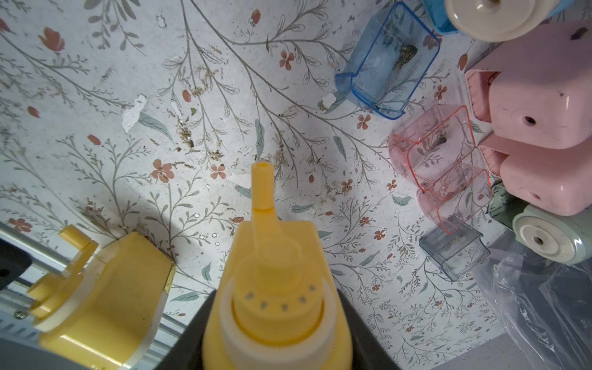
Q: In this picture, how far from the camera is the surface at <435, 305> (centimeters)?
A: Approximately 37.5 cm
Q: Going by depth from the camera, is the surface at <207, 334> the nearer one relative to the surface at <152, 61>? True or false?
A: True
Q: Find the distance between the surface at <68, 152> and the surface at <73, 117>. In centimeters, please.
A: Approximately 2.7 cm
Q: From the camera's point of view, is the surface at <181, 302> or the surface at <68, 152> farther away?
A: The surface at <181, 302>
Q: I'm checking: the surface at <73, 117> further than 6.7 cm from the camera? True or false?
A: True
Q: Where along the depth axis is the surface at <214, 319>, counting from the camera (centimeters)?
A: Approximately 6.4 cm
